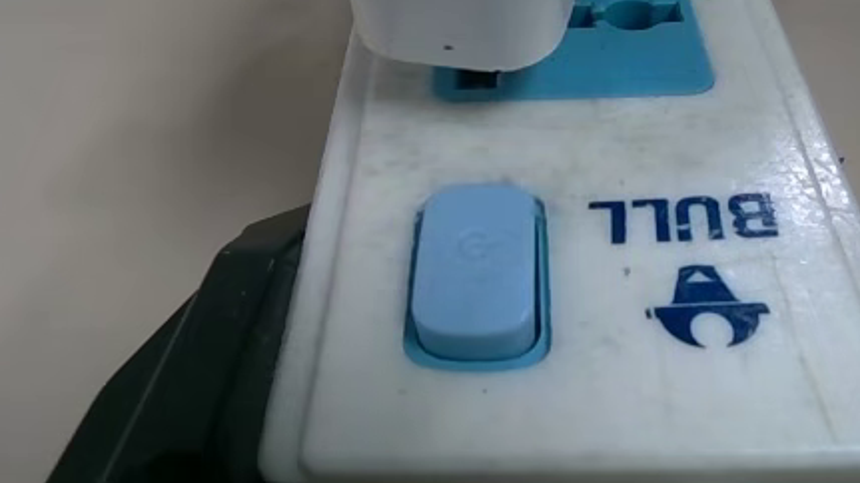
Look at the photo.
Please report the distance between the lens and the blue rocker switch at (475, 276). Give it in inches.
2.6
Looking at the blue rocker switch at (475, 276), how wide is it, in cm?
1.1
